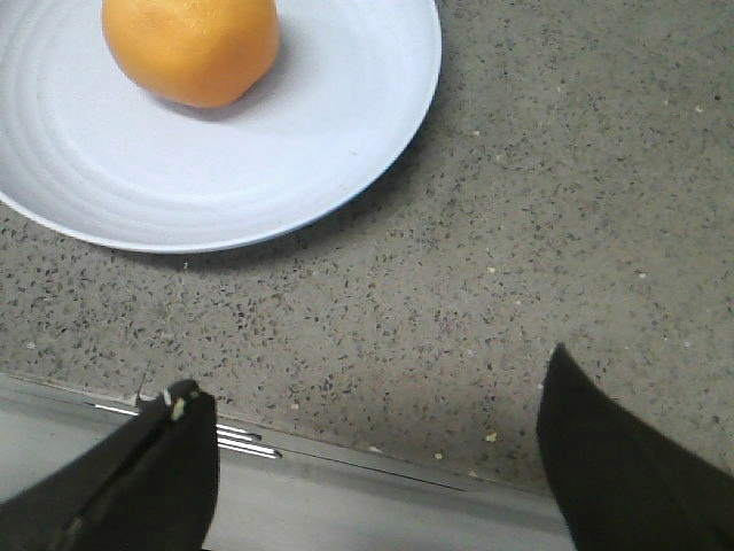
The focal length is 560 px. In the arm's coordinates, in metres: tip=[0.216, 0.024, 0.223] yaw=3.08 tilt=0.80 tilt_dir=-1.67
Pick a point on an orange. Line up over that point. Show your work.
Orange: at (197, 52)
Spot straight below the gripper: (365, 471)
Offset right in the picture: about -0.068 m
Offset up in the picture: about 0.157 m
Picture right, in the arm's axes = (cos(yaw), sin(yaw)) = (cos(3.08), sin(3.08)) = (-0.998, 0.062)
Picture up, in the arm's axes = (-sin(yaw), cos(yaw)) = (-0.062, -0.998)
Move = offset right * picture right + offset up * picture up = -0.068 * (-0.998, 0.062) + 0.157 * (-0.062, -0.998) = (0.058, -0.161) m
Target = tip + move = (0.216, 0.024) + (0.058, -0.161) = (0.274, -0.137) m
Length of the move = sqrt(0.058^2 + (-0.161)^2) = 0.171 m
Lined up before the move (within 0.02 m)? 0.171 >= 0.02, so no
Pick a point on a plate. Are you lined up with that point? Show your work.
Plate: at (118, 167)
Spot straight below the gripper: (365, 471)
Offset right in the picture: about -0.113 m
Offset up in the picture: about 0.133 m
Picture right, in the arm's axes = (cos(yaw), sin(yaw)) = (cos(3.08), sin(3.08)) = (-0.998, 0.062)
Picture up, in the arm's axes = (-sin(yaw), cos(yaw)) = (-0.062, -0.998)
Move = offset right * picture right + offset up * picture up = -0.113 * (-0.998, 0.062) + 0.133 * (-0.062, -0.998) = (0.105, -0.140) m
Target = tip + move = (0.216, 0.024) + (0.105, -0.140) = (0.321, -0.116) m
Length of the move = sqrt(0.105^2 + (-0.140)^2) = 0.175 m
Lined up (within 0.02 m)? 0.175 >= 0.02, so no
